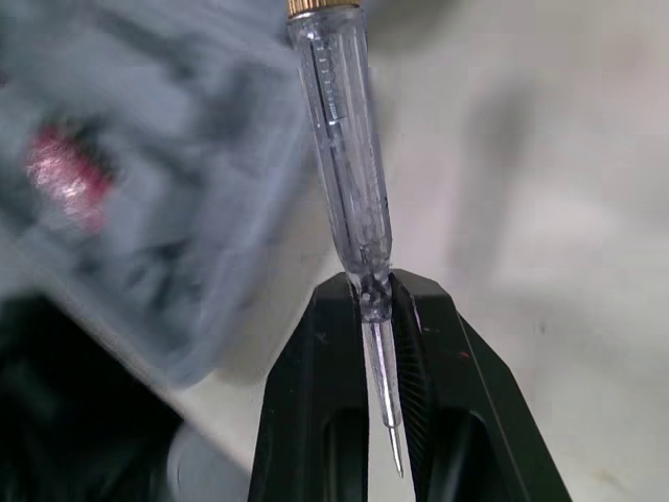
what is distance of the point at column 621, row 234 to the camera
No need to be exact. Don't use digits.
ten centimetres
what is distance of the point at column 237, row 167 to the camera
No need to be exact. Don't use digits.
thirteen centimetres
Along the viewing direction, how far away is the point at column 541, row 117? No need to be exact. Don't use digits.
ten centimetres
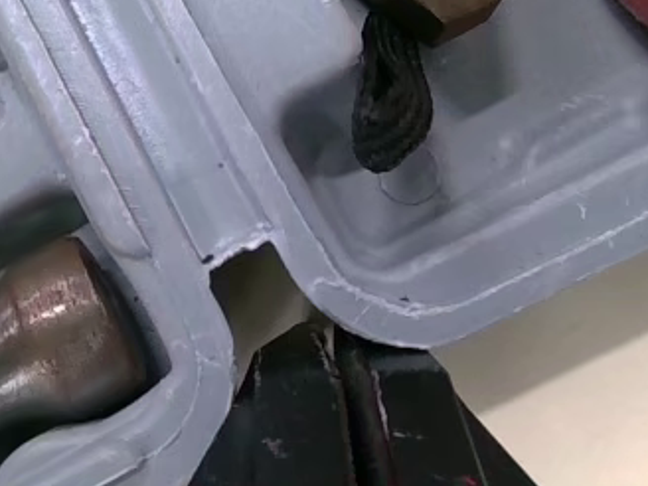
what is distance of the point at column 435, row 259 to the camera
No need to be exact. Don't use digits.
nine centimetres
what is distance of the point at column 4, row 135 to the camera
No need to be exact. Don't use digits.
nine centimetres
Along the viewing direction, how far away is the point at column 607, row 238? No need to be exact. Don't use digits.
nine centimetres
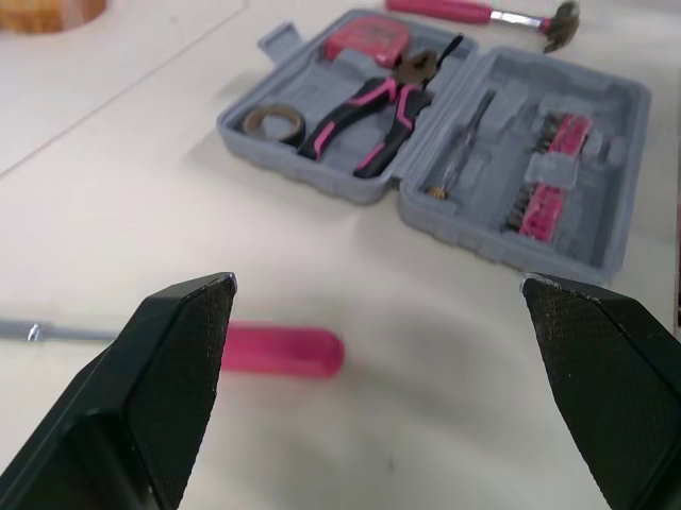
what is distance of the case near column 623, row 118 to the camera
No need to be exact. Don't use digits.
thirty centimetres
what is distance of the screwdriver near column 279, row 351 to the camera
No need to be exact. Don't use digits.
eighteen centimetres
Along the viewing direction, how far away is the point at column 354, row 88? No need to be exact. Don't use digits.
thirty-one centimetres
